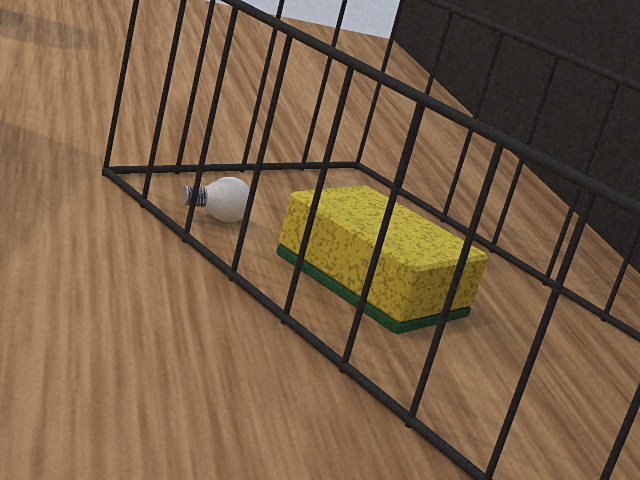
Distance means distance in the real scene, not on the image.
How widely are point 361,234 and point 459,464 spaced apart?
0.502ft

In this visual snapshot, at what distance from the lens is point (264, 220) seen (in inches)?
25.21

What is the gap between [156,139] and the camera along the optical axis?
1.956 ft

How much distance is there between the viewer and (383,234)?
465mm

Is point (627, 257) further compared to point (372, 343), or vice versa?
point (627, 257)

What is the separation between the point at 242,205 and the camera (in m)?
0.610

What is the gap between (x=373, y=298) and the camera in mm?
549

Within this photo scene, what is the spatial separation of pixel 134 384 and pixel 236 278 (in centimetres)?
11.9

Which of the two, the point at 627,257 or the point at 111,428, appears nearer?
the point at 111,428

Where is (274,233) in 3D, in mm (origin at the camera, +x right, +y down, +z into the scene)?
(-27, -4, 625)

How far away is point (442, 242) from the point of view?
0.569 m

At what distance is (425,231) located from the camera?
0.578 metres

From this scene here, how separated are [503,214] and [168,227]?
0.217 meters

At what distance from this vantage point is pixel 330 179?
0.741 m

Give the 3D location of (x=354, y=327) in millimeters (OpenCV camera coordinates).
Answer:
(16, 39, 482)

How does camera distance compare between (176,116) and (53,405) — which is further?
(176,116)

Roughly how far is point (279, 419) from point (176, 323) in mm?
81
